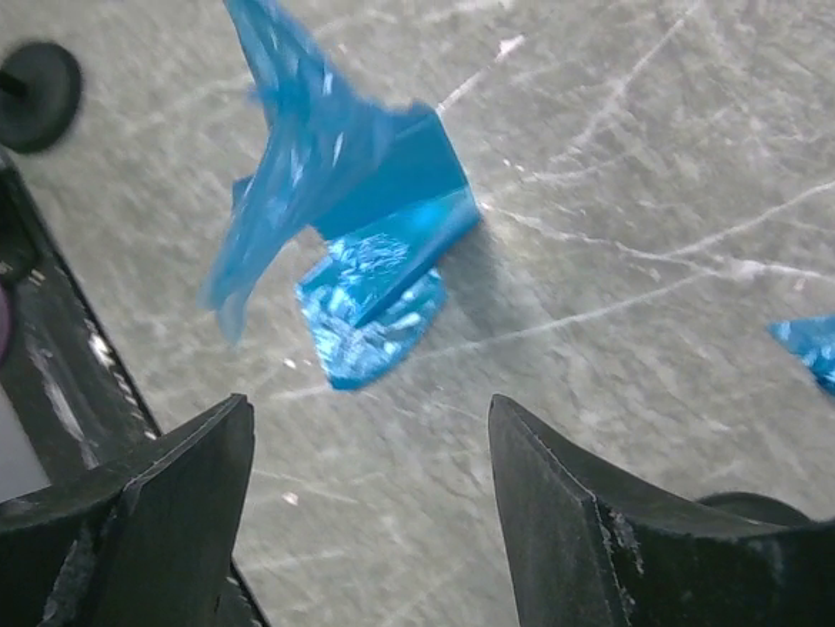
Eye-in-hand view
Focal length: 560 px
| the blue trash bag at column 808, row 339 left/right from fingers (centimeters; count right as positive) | 27 |
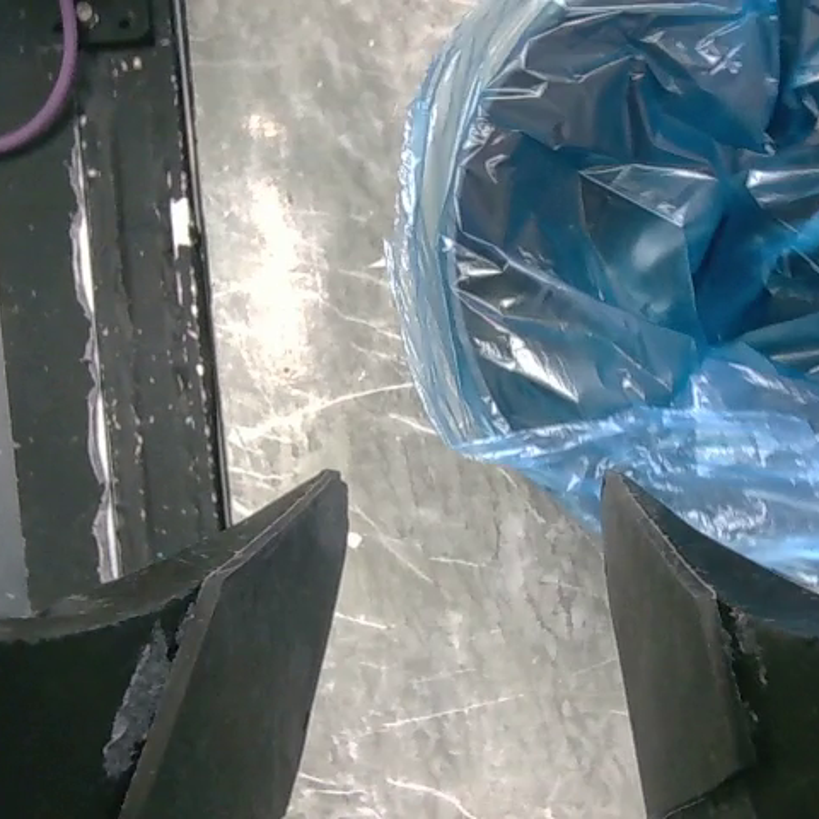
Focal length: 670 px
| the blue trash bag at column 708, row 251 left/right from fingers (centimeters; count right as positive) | 8 |
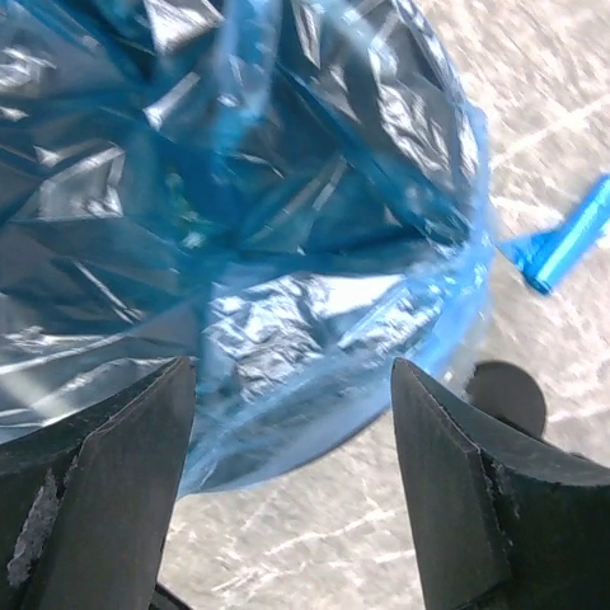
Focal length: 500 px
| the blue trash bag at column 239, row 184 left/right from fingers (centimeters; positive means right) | -2 |
